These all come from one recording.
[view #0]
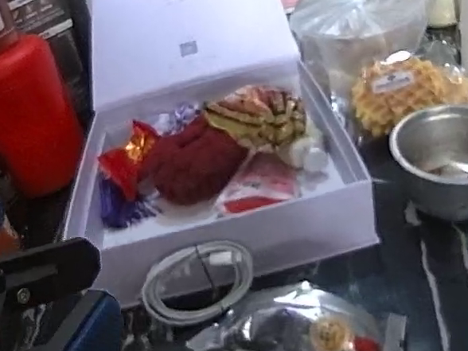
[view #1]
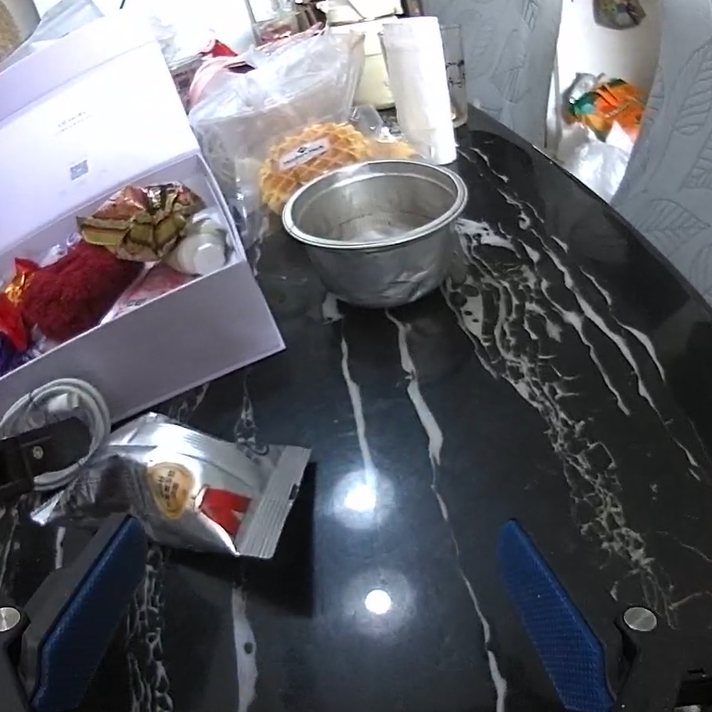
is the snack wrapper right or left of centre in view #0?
right
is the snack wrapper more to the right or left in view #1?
left
